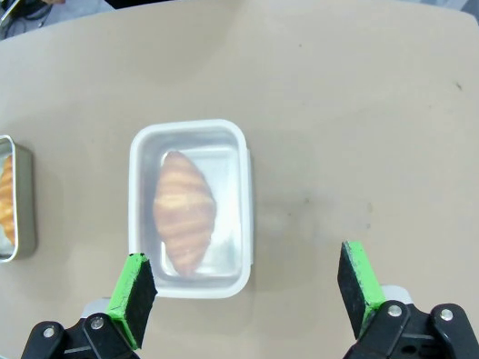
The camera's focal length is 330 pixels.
Please determine how far apart the lidded container near (191, 209) and the uncovered container near (1, 198) are.
Answer:
29.2 centimeters.
Tell me the distance from the viewpoint to the uncovered container near (1, 198).
Answer:
39.2 centimeters.
i need the depth for the lidded container near (191, 209)
Answer:
36.1 centimeters.
From this photo, how wide is the lidded container near (191, 209)?
Answer:
13.7 centimeters.
What is the longest dimension of the lidded container near (191, 209)?
Answer:
19.4 centimeters.
